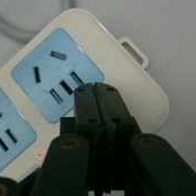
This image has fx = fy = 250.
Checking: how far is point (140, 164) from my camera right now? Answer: Somewhere near 2.6 inches.
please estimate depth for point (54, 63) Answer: About 4.5 inches.
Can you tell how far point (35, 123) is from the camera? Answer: About 4.5 inches from the camera.
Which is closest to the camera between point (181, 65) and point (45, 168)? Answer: Point (45, 168) is closest.
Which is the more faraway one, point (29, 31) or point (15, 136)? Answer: Point (29, 31), by depth.
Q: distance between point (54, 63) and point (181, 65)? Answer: Roughly 2.8 inches.
